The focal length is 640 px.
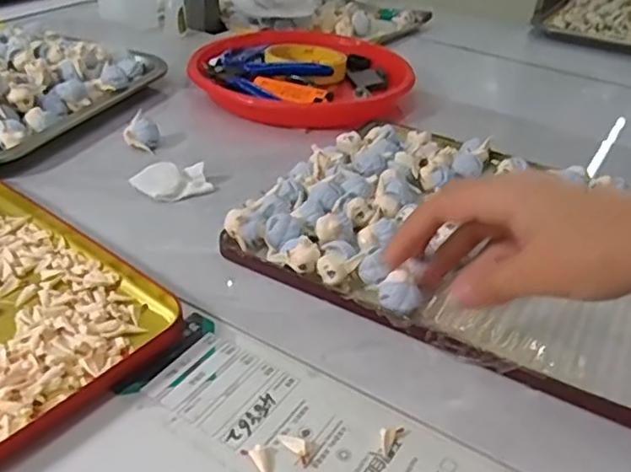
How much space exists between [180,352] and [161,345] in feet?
0.036

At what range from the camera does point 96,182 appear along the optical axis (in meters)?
0.479

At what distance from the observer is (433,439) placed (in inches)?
11.97

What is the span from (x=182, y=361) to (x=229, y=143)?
0.824 ft

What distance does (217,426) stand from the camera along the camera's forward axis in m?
0.305

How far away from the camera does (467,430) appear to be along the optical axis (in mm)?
307

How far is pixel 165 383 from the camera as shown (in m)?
0.325

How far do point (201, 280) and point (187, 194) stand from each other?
10.2 cm

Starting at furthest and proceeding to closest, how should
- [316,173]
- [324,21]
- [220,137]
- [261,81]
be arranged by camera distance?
[324,21]
[261,81]
[220,137]
[316,173]

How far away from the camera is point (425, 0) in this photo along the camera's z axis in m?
1.039

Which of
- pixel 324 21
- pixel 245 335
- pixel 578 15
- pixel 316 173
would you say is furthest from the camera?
pixel 578 15

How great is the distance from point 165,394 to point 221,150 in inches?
10.29

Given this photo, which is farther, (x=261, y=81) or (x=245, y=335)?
(x=261, y=81)

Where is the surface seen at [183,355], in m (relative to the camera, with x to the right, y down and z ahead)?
(-0.071, 0.064, 0.342)

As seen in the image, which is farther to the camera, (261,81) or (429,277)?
(261,81)

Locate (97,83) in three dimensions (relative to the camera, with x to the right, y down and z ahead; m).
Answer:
(-0.198, -0.138, 0.578)

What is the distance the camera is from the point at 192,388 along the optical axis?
0.323 meters

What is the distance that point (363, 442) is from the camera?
11.84 inches

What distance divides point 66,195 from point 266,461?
27.1 centimetres

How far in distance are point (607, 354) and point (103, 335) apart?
0.902 feet

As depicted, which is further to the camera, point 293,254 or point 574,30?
point 574,30

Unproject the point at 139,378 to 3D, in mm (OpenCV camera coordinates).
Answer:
(-90, 73, 326)

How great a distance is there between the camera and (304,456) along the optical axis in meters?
0.292
